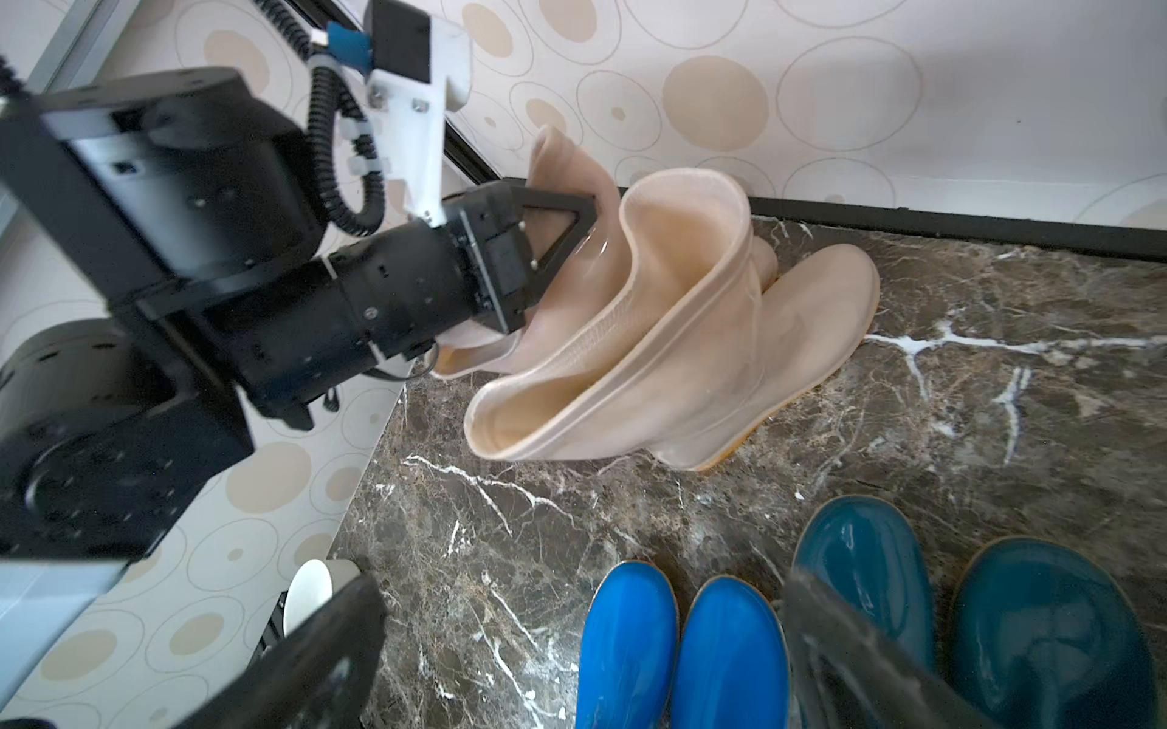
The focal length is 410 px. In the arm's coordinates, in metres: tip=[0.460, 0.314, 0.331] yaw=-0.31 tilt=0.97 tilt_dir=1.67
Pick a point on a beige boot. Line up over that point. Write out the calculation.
Beige boot: pixel (695, 353)
Where the gripper would land: (768, 559)
Offset right in the image ≈ 0.012 m, ignoring height (the point only appears left of the landing spot because of the viewpoint)
Offset up in the image ≈ 0.085 m
Image right, in the arm's axes = (cos(yaw), sin(yaw)) = (cos(-0.31), sin(-0.31)) = (0.952, -0.305)
Image up, in the arm's axes = (-sin(yaw), cos(yaw)) = (0.305, 0.952)
Move = offset right × image right + offset up × image up = 0.012 × (0.952, -0.305) + 0.085 × (0.305, 0.952) = (0.037, 0.077) m
Goal = tip + move = (0.460, 0.314) + (0.037, 0.077) = (0.497, 0.391) m
Distance to move = √(0.037² + 0.077²) = 0.085 m
Lined up before moving (within 0.02 m)? 0.085 ≥ 0.02, so no
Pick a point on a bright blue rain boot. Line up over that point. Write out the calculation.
Bright blue rain boot: pixel (629, 626)
Where the gripper would land: (768, 559)
Offset right in the image ≈ -0.111 m
Offset up in the image ≈ -0.050 m
Image right, in the arm's axes = (cos(yaw), sin(yaw)) = (cos(-0.31), sin(-0.31)) = (0.952, -0.305)
Image up, in the arm's axes = (-sin(yaw), cos(yaw)) = (0.305, 0.952)
Move = offset right × image right + offset up × image up = -0.111 × (0.952, -0.305) + (-0.050) × (0.305, 0.952) = (-0.121, -0.014) m
Goal = tip + move = (0.460, 0.314) + (-0.121, -0.014) = (0.339, 0.300) m
Distance to move = √((-0.121)² + (-0.014)²) = 0.122 m
Lined up before moving (within 0.02 m)? 0.122 ≥ 0.02, so no
